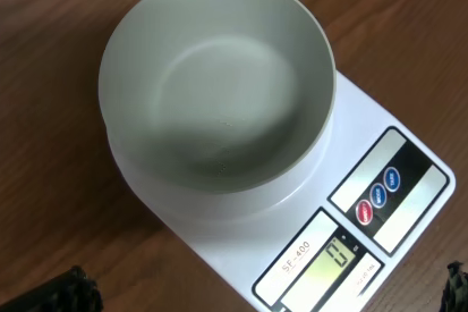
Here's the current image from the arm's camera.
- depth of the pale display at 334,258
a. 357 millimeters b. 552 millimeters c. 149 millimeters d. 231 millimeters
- d
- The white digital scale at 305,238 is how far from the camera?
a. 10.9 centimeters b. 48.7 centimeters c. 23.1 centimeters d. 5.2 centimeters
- c
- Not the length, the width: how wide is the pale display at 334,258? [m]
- 0.017 meters
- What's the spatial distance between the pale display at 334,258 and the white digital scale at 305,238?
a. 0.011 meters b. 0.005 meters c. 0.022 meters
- c
